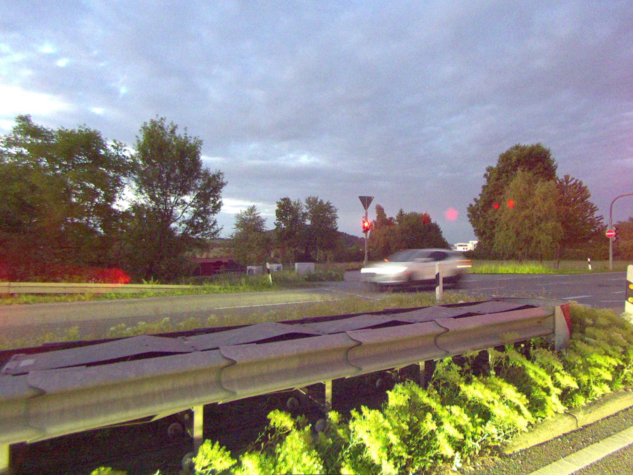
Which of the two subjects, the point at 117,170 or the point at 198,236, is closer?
the point at 117,170

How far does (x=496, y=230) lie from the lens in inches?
1505

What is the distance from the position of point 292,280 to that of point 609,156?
14613 mm

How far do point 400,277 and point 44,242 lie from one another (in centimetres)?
1379

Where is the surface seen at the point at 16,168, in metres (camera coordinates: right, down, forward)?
(-11.44, -2.54, 14.91)

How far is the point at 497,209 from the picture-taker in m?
34.7

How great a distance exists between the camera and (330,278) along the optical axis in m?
20.3

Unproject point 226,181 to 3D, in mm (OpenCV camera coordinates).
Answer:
(-4171, -2466, 18085)

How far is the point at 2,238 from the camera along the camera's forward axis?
49.2 feet

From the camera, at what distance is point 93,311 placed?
9.90 metres

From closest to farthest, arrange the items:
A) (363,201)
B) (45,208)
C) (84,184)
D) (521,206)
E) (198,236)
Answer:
(84,184), (45,208), (198,236), (363,201), (521,206)

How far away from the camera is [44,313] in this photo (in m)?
9.63

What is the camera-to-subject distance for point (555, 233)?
3297 centimetres

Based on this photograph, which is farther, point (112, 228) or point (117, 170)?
point (112, 228)

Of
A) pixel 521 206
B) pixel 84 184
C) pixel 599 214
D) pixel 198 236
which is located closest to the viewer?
pixel 84 184

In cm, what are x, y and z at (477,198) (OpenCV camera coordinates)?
(1667, -384, 4027)

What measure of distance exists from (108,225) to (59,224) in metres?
2.39

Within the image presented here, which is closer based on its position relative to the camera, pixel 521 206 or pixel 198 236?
pixel 198 236

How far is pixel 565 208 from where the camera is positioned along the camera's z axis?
32983 mm

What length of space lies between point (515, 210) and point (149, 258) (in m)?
29.3

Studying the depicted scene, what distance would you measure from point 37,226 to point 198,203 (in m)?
6.38

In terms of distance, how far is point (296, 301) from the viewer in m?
11.7

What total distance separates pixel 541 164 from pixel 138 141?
3643cm
